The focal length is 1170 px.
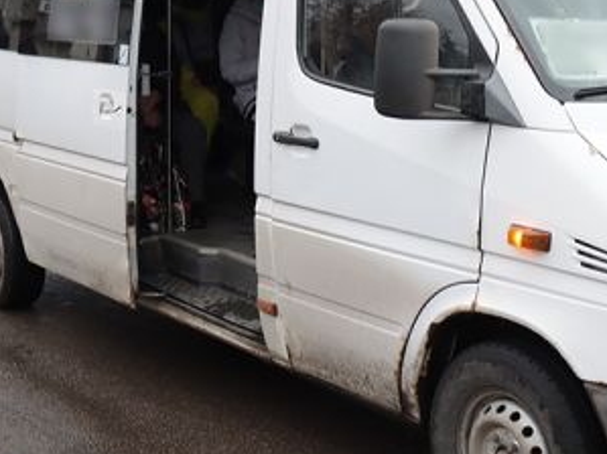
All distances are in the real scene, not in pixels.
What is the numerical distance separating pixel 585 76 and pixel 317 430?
222cm

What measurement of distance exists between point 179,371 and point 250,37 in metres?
1.74

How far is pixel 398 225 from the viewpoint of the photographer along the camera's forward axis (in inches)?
159

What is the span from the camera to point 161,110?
6.21 meters

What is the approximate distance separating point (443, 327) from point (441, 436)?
38cm

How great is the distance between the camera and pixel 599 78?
146 inches

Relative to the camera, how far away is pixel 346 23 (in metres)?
4.33

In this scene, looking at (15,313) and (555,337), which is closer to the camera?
(555,337)

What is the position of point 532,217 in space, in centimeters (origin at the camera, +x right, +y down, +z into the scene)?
(70, -3, 356)

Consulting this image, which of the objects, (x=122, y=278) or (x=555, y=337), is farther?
(x=122, y=278)

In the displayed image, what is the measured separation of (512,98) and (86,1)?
301 cm

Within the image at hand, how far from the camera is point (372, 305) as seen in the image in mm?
4201

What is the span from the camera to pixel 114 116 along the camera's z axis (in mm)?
5593

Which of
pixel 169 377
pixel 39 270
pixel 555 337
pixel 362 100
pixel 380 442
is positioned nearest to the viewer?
pixel 555 337

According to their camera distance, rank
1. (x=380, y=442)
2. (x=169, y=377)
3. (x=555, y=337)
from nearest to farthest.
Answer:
(x=555, y=337), (x=380, y=442), (x=169, y=377)

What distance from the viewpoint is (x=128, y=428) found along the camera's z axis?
5307 millimetres

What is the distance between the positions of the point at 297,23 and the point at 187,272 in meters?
1.77

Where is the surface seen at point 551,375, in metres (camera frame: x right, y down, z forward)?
(0.76, 0.46, 3.58)

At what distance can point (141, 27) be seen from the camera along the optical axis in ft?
18.1

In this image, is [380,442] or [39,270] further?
[39,270]

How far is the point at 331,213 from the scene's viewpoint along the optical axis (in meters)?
4.34

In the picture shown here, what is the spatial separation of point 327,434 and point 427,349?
1.31 meters

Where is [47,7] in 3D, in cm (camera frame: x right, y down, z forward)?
(-138, -119, 634)
